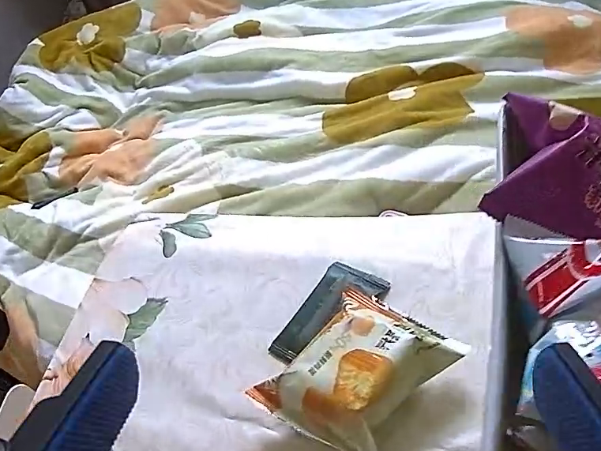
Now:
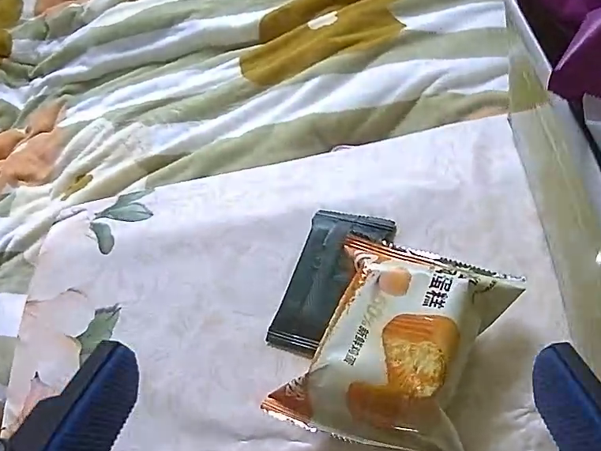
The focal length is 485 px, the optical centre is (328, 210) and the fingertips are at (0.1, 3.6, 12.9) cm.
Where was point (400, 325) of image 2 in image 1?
[354, 356]
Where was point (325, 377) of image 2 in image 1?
[292, 380]
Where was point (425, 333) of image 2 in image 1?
[370, 366]
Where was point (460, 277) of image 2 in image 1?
[410, 333]
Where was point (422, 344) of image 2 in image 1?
[365, 373]
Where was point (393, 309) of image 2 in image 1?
[354, 344]
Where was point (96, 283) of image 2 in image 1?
[154, 277]
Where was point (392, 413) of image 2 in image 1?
[329, 416]
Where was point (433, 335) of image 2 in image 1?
[375, 369]
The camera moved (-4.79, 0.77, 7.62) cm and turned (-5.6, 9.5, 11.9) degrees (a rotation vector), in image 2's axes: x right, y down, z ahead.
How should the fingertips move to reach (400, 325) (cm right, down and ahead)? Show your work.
In image 1: (354, 356)
Lens distortion: small
With the camera's turn undone = (354, 356) rotated by (5.6, -9.5, -11.9) degrees = (298, 306)
Disparity in x = 298 - 400 = -102 px
Pixels from centre = 298 - 328 = -30 px
Depth = (focal length * move right - pixels from centre * move ahead) / disparity = (485 * (-4.79) - (-30) * 7.62) / (-102) = (-2323.15 - (-228.6)) / (-102) = -2094.55 / (-102) = 20.5 cm
Right of the camera ~ 3.1 cm
Down from the camera ~ 5.0 cm
Offset = (right, down, depth) - fingertips = (3.1, 5.0, 20.5) - (0.1, 3.6, 12.9) = (3.0, 1.4, 7.6) cm
Between the fingers? no
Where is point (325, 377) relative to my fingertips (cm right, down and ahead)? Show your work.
In image 1: (292, 380)
Lens distortion: small
With the camera's turn undone = (292, 380) rotated by (5.6, -9.5, -11.9) degrees = (243, 343)
Disparity in x = 243 - 325 = -82 px
Pixels from centre = 243 - 328 = -85 px
Depth = (focal length * move right - pixels from centre * move ahead) / disparity = (485 * (-4.79) - (-85) * 7.62) / (-82) = (-2323.15 - (-647.7)) / (-82) = -1675.45 / (-82) = 20.4 cm
Right of the camera ~ -0.1 cm
Down from the camera ~ 7.3 cm
Offset = (right, down, depth) - fingertips = (-0.1, 7.3, 20.4) - (0.1, 3.6, 12.9) = (-0.2, 3.7, 7.5) cm
Between the fingers? no
